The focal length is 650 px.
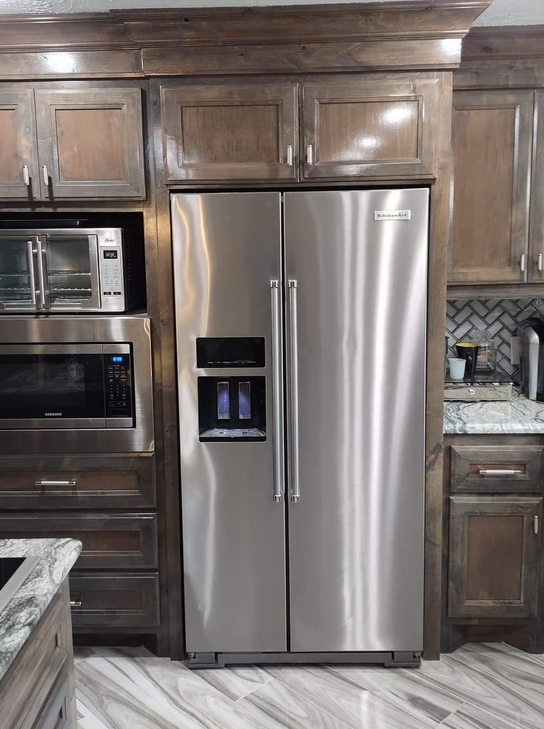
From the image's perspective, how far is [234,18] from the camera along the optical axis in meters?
2.17

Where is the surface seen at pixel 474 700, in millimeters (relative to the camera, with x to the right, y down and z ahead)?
(741, 1224, 2426)

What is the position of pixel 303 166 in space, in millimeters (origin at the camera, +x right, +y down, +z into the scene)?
(113, -708, 2284)

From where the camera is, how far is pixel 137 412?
2.47 meters

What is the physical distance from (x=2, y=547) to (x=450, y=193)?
6.47 ft

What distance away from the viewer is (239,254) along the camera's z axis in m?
2.32

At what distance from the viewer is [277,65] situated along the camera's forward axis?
87.9 inches

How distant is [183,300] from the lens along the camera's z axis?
236 centimetres

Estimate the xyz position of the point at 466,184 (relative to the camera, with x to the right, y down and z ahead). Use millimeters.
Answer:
(785, -730, 2593)

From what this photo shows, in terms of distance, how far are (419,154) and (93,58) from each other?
48.0 inches

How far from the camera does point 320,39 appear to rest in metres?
2.20

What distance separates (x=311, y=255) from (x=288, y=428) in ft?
2.10

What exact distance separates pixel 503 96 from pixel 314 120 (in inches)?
33.0

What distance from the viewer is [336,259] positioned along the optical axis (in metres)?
2.31

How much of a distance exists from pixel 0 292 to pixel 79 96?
0.78 m

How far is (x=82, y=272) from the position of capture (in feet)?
7.86

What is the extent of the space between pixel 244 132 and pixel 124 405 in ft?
3.63

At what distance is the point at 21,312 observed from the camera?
7.98ft
